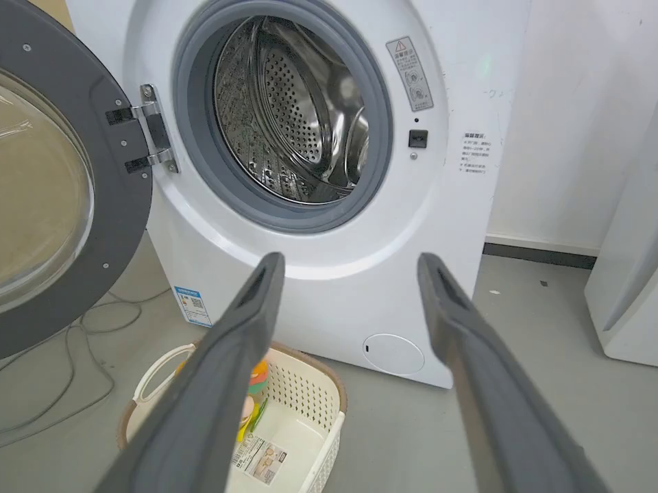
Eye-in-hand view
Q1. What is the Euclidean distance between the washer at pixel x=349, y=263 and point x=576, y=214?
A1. Around 26.8 inches, point to point.

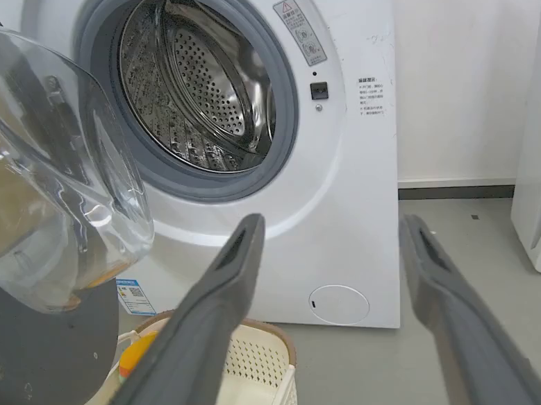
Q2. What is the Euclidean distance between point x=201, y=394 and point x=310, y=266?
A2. Around 21.1 inches, point to point.

